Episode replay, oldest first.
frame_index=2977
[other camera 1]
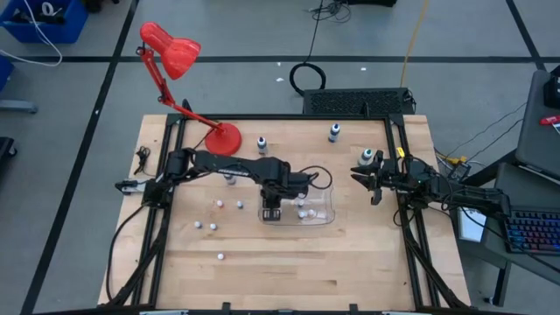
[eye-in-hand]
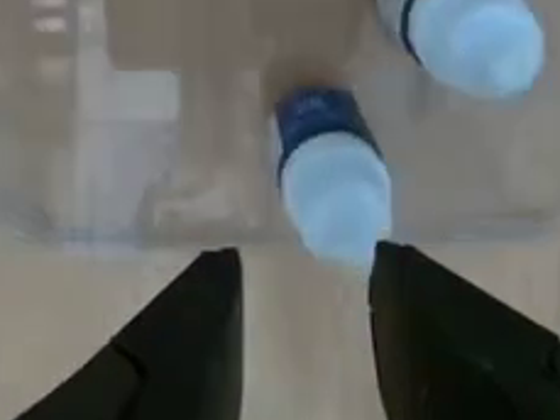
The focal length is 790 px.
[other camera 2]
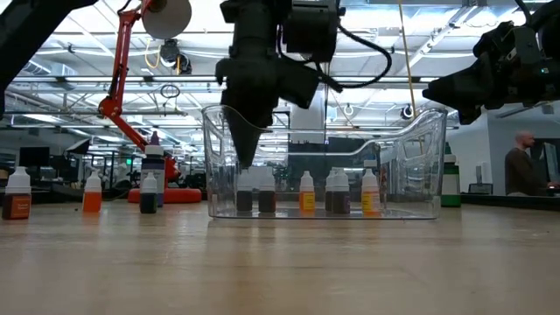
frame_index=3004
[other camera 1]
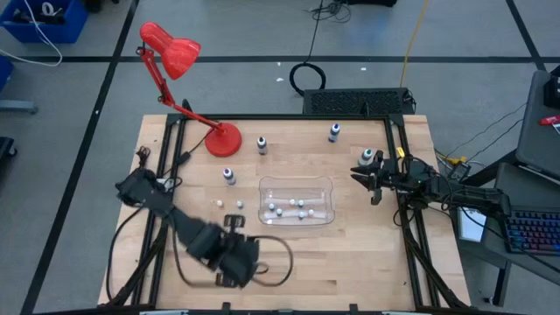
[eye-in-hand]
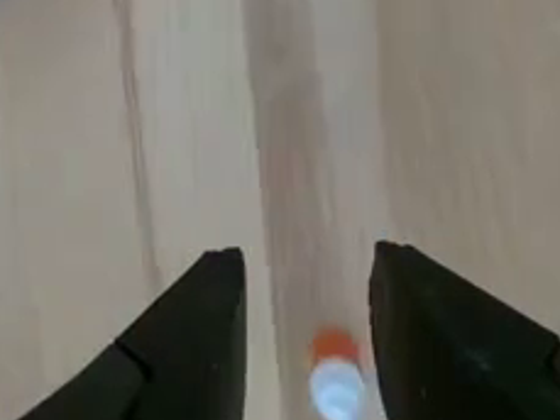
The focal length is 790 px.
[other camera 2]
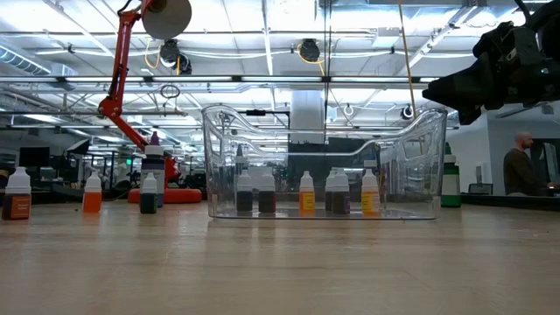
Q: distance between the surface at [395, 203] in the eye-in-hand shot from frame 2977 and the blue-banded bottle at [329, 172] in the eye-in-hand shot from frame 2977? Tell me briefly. approx 0.048m
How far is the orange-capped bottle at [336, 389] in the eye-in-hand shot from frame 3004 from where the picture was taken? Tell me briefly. Maybe 0.281m.
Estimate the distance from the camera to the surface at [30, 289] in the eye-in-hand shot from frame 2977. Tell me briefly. Roughly 0.173m from the viewpoint.
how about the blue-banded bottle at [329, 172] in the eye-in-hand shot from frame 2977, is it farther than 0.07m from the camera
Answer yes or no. Yes
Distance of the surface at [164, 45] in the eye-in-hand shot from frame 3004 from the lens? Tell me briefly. Roughly 0.279m.
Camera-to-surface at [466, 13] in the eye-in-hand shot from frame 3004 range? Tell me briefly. It's about 0.268m away.
